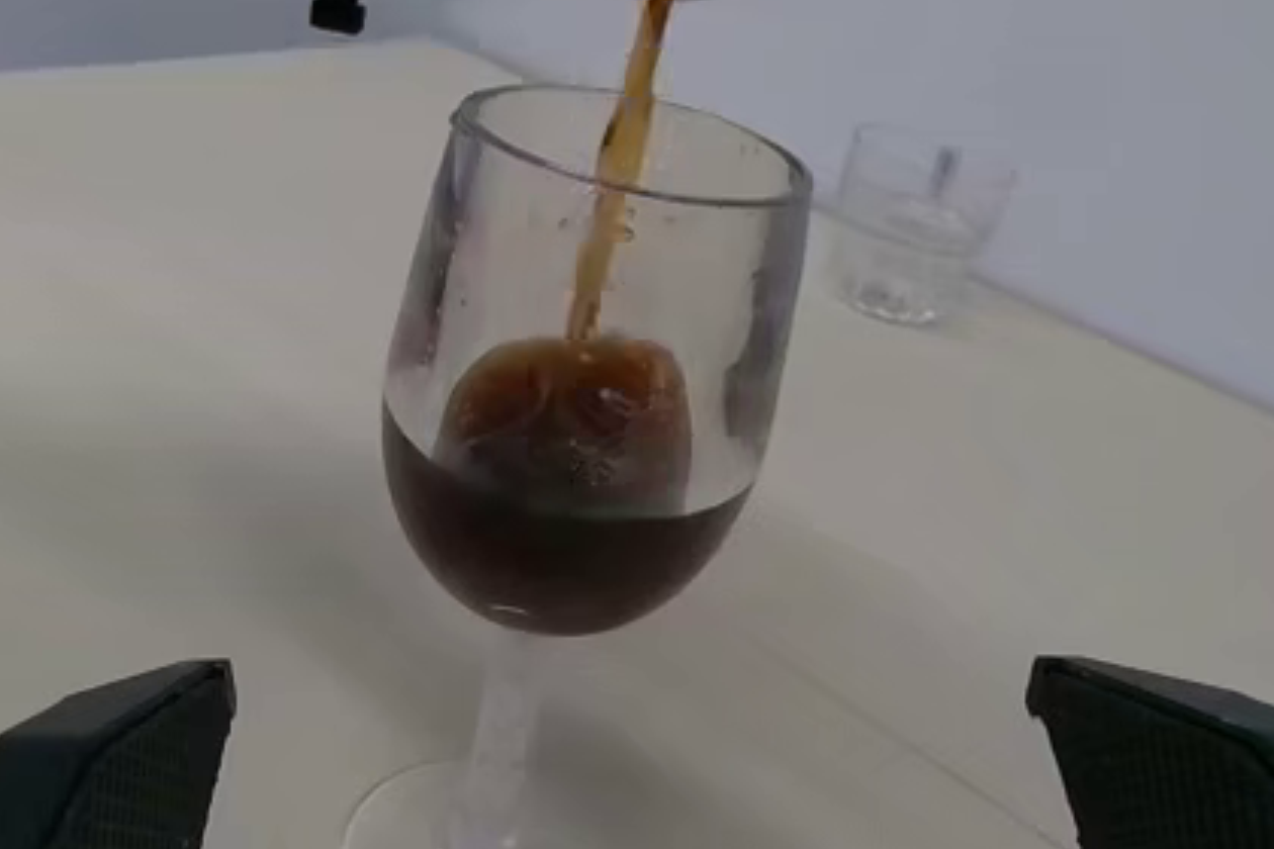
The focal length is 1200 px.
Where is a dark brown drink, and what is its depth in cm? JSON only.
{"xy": [544, 513], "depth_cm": 20.3}
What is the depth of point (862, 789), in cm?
35.6
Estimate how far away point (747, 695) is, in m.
0.38
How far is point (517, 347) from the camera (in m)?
0.20
